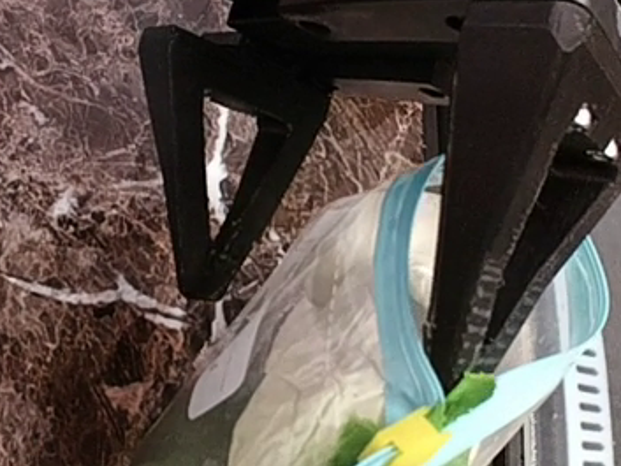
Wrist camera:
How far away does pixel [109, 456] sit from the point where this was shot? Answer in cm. 19.3cm.
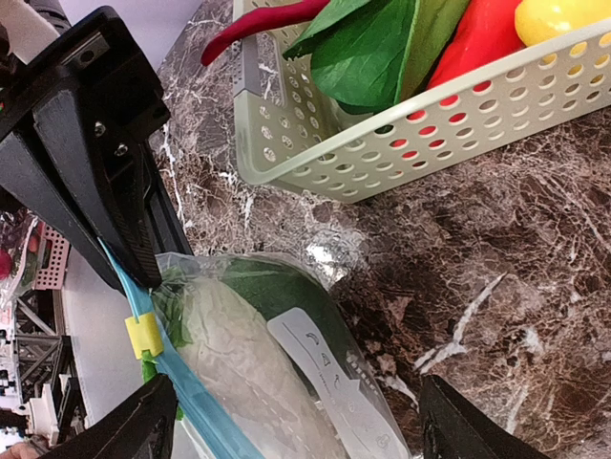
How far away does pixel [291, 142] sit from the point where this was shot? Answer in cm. 18.5cm.
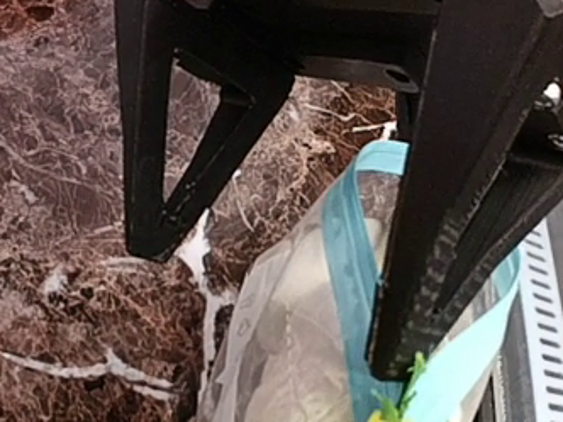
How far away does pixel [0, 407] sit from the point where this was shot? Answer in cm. 19.3cm.
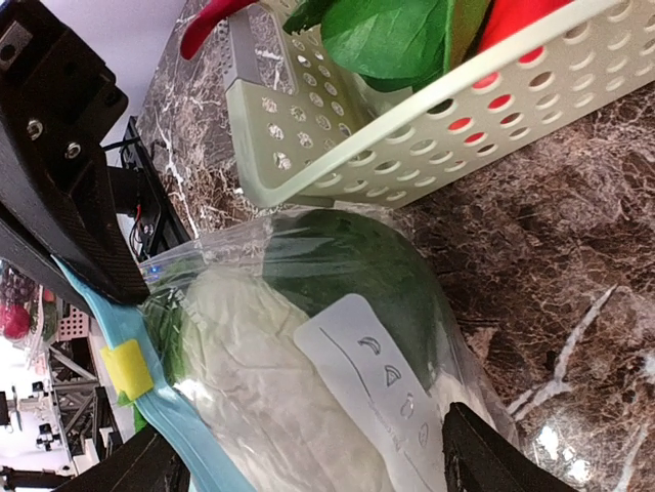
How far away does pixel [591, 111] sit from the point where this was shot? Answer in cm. 10.4cm.
